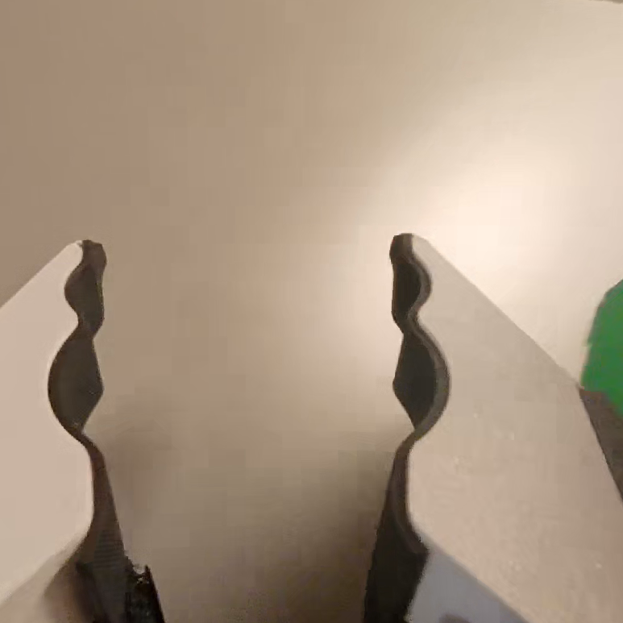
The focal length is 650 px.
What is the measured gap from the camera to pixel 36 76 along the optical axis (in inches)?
7.20

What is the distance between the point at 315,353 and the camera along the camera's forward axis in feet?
0.619

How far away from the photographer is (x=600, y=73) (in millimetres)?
325

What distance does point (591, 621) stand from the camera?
66mm

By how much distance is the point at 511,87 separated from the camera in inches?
11.33

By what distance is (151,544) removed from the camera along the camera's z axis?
0.482 feet

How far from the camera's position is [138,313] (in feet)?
0.552
